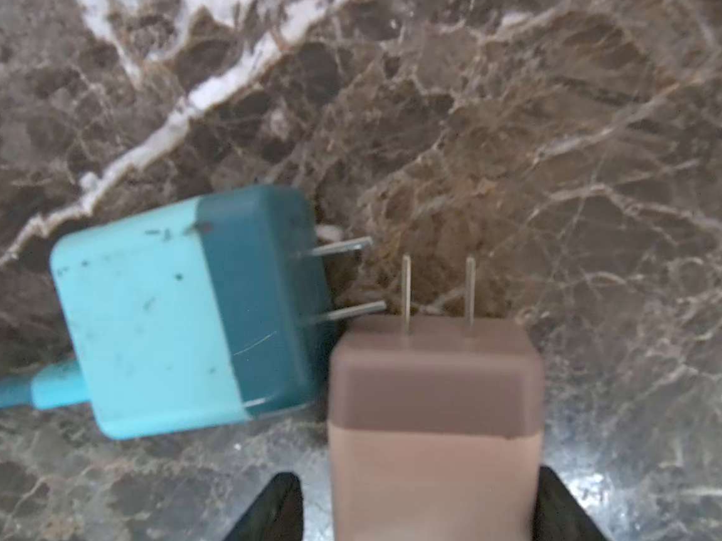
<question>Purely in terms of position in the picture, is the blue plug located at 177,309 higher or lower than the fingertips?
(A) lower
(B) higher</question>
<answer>B</answer>
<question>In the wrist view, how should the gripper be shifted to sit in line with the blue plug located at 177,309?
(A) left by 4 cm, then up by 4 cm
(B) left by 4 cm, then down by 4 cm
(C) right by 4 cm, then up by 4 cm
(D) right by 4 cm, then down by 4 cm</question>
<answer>A</answer>
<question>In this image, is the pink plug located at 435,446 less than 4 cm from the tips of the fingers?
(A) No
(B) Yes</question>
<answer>B</answer>
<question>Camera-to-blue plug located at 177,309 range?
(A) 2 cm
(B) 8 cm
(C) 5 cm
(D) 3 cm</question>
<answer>B</answer>
